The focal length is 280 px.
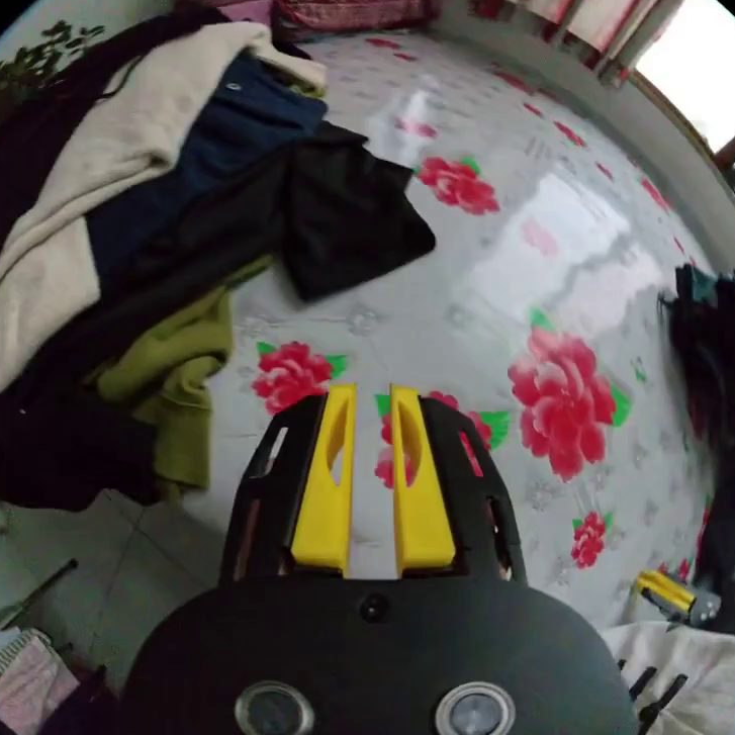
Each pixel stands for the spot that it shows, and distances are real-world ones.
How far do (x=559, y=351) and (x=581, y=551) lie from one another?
11.18 inches

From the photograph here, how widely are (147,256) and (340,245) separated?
212 millimetres

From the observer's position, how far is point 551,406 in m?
0.32

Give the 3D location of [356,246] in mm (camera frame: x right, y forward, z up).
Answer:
(-14, 328, 146)

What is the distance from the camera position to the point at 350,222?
330 millimetres

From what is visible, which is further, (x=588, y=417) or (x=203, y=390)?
(x=588, y=417)

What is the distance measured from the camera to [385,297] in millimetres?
326

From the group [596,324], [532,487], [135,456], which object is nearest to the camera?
[135,456]

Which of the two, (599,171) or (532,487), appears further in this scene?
(599,171)

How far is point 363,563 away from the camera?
0.24m

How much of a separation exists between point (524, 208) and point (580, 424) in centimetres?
38.2

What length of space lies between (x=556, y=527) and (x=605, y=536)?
11.6 cm

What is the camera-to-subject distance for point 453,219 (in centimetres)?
38.2

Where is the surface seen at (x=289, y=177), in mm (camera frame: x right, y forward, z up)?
(-104, 322, 249)

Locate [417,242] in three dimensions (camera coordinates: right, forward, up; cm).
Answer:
(6.2, 34.3, 16.1)

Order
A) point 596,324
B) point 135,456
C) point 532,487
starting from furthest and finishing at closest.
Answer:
point 596,324
point 532,487
point 135,456

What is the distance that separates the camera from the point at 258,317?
0.976 feet

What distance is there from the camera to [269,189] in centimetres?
29.7

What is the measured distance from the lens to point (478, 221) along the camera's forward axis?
390 mm

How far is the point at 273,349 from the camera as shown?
29.0 cm

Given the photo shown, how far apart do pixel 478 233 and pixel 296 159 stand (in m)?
0.28

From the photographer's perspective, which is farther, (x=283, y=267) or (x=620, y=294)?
(x=620, y=294)

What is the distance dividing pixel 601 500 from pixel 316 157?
63.0 cm
